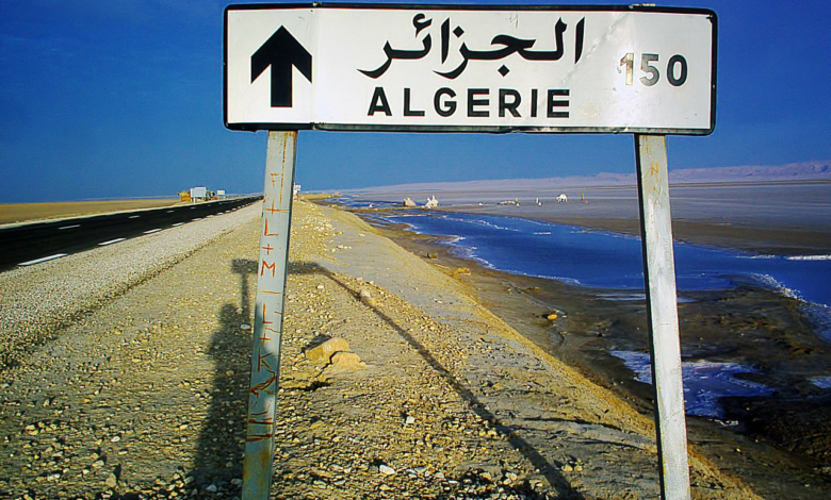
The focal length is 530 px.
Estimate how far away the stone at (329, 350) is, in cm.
472.3
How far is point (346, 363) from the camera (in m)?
4.559
